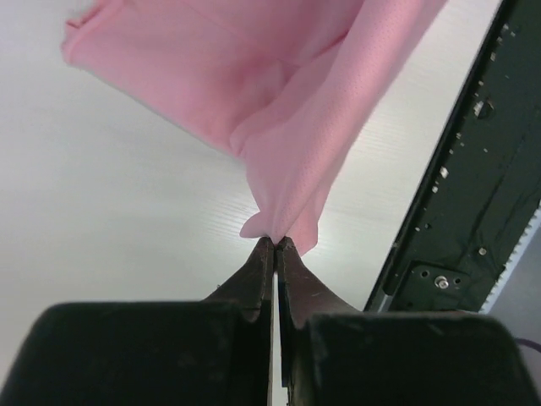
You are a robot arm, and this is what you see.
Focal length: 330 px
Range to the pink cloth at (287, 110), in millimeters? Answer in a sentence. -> That's 271 mm.
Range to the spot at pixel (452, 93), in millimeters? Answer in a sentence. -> That's 297 mm.
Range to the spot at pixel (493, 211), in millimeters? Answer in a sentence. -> That's 334 mm.
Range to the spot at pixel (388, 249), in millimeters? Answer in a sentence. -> That's 348 mm.
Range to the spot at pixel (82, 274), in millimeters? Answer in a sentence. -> That's 335 mm.
